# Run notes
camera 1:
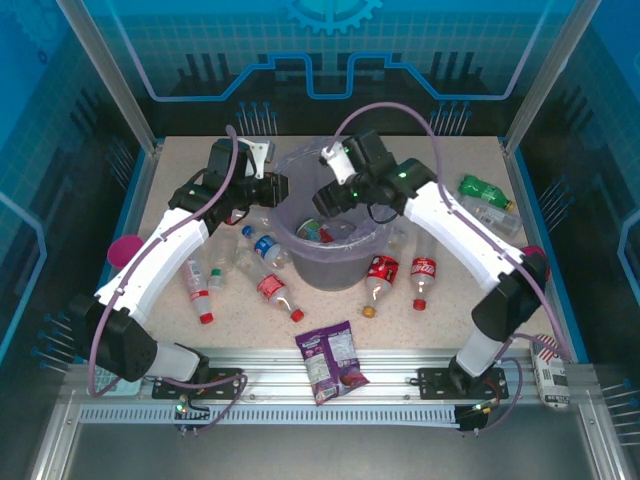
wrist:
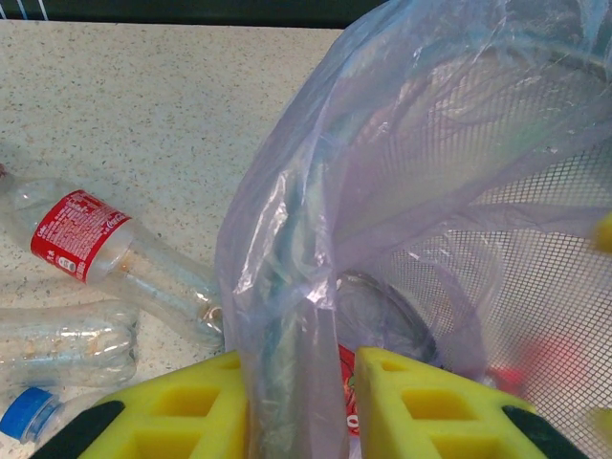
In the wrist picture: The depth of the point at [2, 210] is 12.1 in.
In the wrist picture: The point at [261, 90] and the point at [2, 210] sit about 11.5 in from each other.
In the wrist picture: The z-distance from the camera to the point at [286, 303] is 2.8 in.
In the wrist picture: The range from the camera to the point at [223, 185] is 15.4 in.
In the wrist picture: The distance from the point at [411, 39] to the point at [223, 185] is 12.1 in.
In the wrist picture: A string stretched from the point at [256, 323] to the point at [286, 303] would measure 0.3 in.
